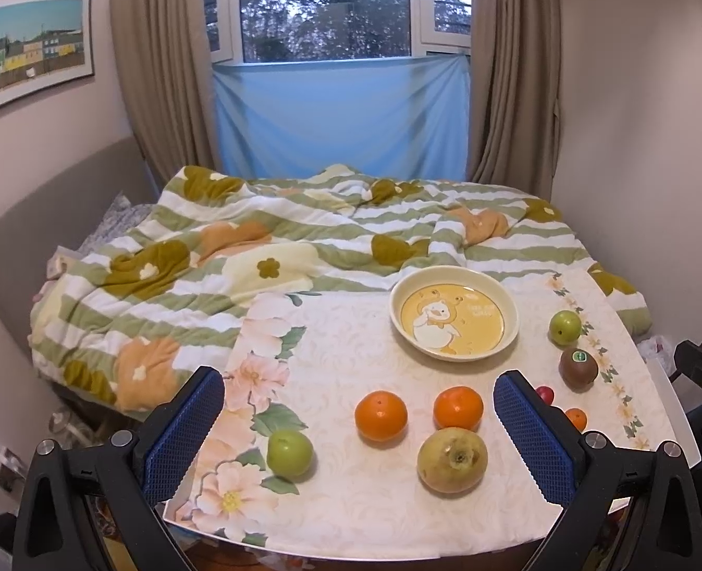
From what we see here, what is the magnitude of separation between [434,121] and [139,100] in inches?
60.70

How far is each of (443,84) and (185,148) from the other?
132.9cm

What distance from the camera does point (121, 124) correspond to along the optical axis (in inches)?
46.97

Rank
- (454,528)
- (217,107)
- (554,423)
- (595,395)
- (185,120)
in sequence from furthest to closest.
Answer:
(217,107) > (185,120) > (595,395) > (454,528) > (554,423)

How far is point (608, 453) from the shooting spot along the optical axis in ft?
0.178

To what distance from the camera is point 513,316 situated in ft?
1.449

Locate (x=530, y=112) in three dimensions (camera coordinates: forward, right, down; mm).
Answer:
(1208, 863, -833)

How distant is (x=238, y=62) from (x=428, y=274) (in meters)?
1.521

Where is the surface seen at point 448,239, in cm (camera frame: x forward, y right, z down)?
(91.7, 29.0, -13.6)

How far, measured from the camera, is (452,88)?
4.396 ft

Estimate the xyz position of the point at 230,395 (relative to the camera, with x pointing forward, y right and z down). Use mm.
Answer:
(394, -162, 147)

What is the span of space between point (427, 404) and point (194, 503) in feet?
1.009

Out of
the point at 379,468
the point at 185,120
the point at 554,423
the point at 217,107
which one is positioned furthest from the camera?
the point at 217,107

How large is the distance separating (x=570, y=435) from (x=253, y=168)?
1797 mm

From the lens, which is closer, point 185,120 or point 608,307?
point 608,307

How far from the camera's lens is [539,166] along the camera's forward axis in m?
1.358

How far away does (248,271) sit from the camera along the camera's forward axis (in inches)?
34.35

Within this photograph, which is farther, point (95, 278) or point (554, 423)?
point (95, 278)

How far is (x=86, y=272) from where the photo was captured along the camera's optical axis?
74.4cm

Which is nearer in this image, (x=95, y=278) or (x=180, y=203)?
(x=95, y=278)

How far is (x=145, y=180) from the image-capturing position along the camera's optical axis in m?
1.390

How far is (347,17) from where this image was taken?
1.152m

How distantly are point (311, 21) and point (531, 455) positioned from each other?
1742mm
